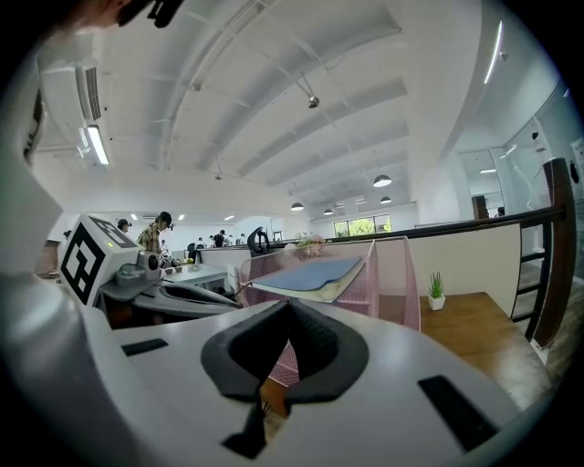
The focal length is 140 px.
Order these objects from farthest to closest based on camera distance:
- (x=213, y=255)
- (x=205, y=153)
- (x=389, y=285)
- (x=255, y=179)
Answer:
(x=255, y=179), (x=205, y=153), (x=213, y=255), (x=389, y=285)

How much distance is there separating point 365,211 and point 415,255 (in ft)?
18.34

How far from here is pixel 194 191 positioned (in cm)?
409.0

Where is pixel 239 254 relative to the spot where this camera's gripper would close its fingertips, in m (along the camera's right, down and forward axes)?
(-0.553, 0.211, 1.294)

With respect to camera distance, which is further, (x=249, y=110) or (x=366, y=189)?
(x=366, y=189)

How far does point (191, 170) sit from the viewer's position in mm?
3529

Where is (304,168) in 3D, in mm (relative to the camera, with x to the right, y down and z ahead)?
(428, -2183, 4598)

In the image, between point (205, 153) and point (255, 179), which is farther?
point (255, 179)

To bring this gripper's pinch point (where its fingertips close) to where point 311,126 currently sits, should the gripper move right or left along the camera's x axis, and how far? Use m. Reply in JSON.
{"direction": "right", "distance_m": 0.485}

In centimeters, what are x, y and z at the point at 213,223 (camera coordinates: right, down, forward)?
(-315.7, -25.0, 505.9)

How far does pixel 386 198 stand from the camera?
4.88 meters

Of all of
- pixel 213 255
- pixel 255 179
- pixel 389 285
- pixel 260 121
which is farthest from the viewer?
pixel 255 179

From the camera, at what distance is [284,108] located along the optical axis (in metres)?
2.31

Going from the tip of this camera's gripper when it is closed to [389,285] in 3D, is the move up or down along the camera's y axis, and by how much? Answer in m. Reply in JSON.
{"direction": "down", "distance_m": 0.197}

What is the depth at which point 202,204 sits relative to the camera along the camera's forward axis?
4313 millimetres

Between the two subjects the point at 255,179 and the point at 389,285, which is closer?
the point at 389,285

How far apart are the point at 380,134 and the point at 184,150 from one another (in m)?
5.23

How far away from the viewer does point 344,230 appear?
18.192 ft

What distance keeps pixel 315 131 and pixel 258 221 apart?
12.858ft

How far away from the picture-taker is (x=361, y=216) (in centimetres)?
538.8

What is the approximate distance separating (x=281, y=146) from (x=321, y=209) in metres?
3.17

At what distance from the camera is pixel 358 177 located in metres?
5.02

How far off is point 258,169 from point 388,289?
16.137ft

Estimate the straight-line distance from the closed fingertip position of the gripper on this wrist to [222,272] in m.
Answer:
1.65

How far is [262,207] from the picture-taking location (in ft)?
17.82

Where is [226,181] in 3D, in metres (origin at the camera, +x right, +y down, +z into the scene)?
(-2.427, -1.793, 4.685)

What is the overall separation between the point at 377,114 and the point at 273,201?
179.31 inches
